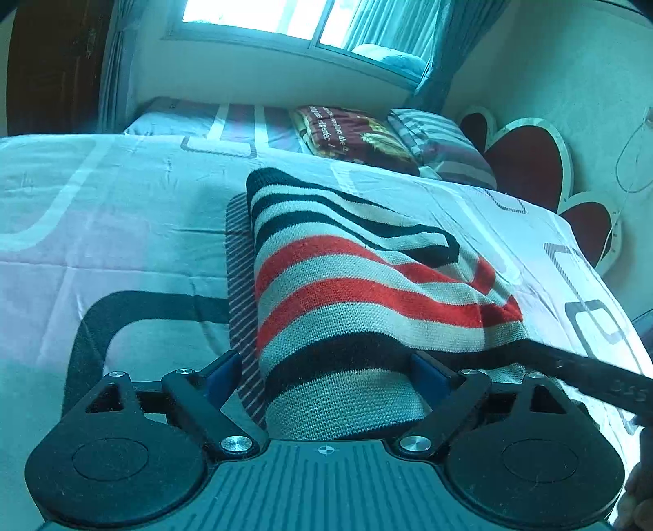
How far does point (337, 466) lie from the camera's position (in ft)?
0.181

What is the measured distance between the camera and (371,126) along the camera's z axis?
4.420ft

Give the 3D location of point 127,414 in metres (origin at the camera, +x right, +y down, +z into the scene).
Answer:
(-0.054, 0.035, 0.064)

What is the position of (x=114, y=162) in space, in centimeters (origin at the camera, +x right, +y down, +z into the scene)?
(-25.2, -14.3, 27.2)

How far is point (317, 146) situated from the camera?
113.1 centimetres

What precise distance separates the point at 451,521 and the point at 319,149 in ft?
4.062

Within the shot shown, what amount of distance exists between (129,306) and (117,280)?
0.088 ft

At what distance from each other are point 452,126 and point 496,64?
754mm

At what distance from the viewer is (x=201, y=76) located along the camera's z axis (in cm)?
128.5

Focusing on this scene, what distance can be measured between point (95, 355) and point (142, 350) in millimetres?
33

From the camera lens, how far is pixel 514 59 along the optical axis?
4.353 feet

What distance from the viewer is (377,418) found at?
0.112 metres

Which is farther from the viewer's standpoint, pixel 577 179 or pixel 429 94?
pixel 429 94

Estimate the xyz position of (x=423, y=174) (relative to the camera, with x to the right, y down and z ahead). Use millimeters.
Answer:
(428, -500, 1272)

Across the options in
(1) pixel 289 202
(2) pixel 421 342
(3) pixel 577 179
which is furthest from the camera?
(3) pixel 577 179

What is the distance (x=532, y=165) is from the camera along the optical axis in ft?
4.245

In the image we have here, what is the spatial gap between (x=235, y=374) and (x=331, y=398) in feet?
0.149

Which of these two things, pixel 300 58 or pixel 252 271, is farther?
pixel 300 58

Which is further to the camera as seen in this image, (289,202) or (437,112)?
(437,112)

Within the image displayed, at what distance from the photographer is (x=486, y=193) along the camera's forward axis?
560 mm

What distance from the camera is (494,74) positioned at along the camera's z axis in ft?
4.934

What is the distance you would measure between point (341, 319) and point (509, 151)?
6.049 ft

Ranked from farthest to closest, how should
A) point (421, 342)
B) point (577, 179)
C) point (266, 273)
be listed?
point (577, 179) > point (266, 273) > point (421, 342)
